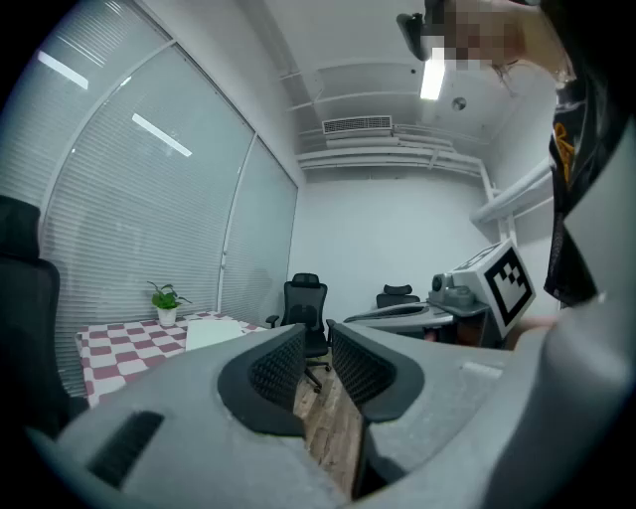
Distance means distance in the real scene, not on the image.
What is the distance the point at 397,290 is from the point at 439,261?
0.809 meters

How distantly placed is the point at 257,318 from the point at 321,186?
2233mm

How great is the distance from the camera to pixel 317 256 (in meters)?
2.191

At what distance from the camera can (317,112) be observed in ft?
6.171

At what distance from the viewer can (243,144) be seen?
112.1 cm

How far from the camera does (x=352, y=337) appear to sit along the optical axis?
8.4 centimetres

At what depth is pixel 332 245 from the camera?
7.181 feet

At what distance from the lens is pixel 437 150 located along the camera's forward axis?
155.4 cm

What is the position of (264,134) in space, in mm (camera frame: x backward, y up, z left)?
(-1362, 1303, 596)

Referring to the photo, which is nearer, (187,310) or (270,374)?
(270,374)

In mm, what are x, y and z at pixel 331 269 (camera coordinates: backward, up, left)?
(-2115, -257, -182)

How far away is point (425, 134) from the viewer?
1.698 m

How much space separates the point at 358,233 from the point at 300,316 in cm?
139.3

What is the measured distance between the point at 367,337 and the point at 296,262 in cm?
213.0

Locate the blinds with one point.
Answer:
(118, 200)

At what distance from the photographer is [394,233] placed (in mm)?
2045

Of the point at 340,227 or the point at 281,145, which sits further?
the point at 340,227

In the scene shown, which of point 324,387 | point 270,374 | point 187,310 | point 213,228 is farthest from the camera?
point 324,387
